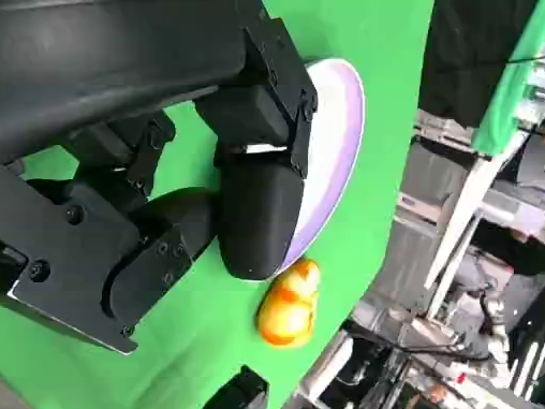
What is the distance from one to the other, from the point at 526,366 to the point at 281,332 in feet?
13.504

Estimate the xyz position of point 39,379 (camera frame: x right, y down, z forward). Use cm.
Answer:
(-13.8, 10.4, 24.5)

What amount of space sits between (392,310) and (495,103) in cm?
250.5

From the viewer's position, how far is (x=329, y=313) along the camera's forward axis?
72.9cm

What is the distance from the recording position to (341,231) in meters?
0.593

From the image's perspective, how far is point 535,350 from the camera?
3725mm

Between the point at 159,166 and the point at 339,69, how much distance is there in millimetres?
172

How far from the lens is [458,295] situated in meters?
3.562

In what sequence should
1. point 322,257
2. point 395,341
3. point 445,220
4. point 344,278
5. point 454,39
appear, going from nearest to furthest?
1. point 322,257
2. point 344,278
3. point 454,39
4. point 445,220
5. point 395,341

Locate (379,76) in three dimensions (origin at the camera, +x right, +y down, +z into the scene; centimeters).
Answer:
(12.0, -14.5, 47.6)

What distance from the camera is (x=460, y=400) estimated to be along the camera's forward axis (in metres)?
2.859

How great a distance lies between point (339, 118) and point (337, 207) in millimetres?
164

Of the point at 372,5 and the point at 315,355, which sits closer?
the point at 372,5

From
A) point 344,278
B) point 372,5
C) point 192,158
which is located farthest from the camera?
point 344,278

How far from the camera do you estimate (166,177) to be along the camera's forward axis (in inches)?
10.31

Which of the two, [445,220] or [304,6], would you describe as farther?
[445,220]

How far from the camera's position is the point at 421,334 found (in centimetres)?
312.6

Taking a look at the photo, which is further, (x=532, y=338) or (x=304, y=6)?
(x=532, y=338)

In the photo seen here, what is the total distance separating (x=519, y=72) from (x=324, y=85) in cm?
79.7

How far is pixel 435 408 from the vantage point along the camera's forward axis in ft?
10.307

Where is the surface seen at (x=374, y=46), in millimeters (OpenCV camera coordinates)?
(105, -163, 434)

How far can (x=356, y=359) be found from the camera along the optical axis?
3456 mm

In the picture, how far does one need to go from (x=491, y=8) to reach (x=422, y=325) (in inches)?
104.74
